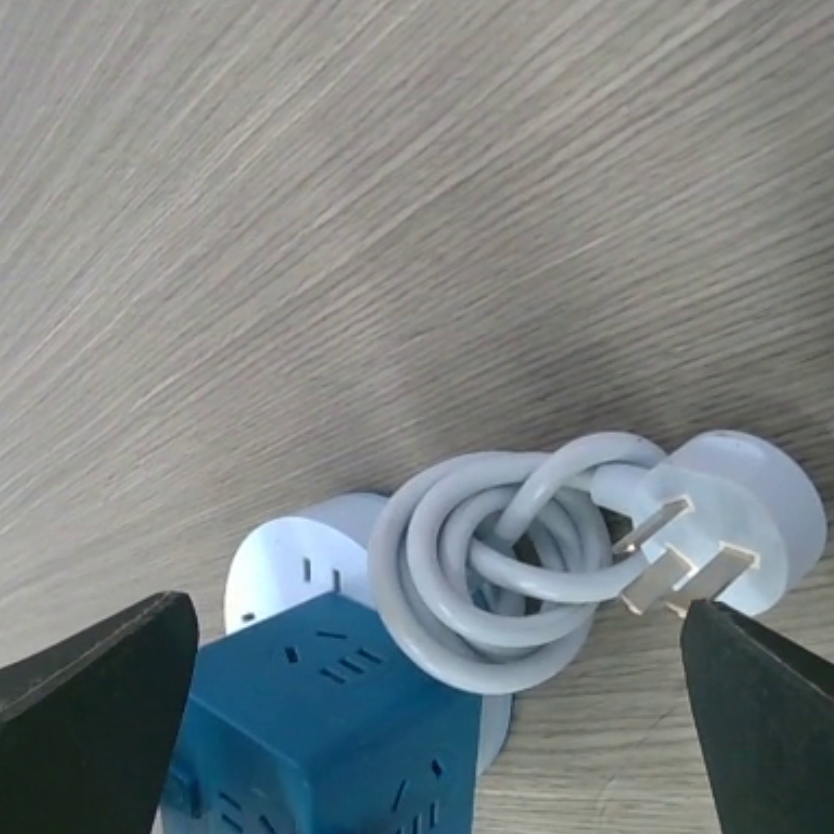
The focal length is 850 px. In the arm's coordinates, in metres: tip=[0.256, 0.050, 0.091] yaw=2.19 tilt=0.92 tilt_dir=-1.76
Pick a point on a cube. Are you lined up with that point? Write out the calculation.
Cube: pixel (318, 746)
Going straight down, the gripper lands at: (580, 549)
Error right in the picture ≈ -0.031 m
Error up in the picture ≈ -0.039 m
Picture right, in the arm's axes = (cos(yaw), sin(yaw)) = (cos(2.19), sin(2.19)) = (-0.580, 0.814)
Picture up, in the arm's axes = (-sin(yaw), cos(yaw)) = (-0.814, -0.580)
Move = error right × picture right + error up × picture up = -0.031 × (-0.580, 0.814) + (-0.039) × (-0.814, -0.580) = (0.050, -0.003) m
Goal = tip + move = (0.256, 0.050) + (0.050, -0.003) = (0.306, 0.047) m
Distance to move = √(0.050² + (-0.003)²) = 0.050 m
Lined up (within 0.02 m)? 0.050 ≥ 0.02, so no
